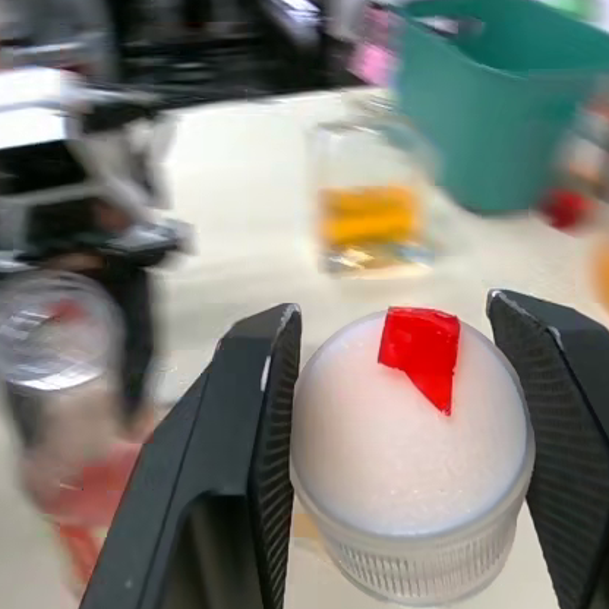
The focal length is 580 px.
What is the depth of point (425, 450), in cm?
7.7
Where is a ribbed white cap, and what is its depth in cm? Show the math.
Location: (409, 448)
Opposite edges: (401, 603), (423, 310)
Apparent size = √((423 - 401)² + (603 - 310)²) = 294 px
Real size ≈ 4.2 cm
Distance from the camera = focal length × real size / apparent size = 580 × 4.2 / 294 = 8.3 cm
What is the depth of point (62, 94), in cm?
20.8
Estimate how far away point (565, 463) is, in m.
0.072
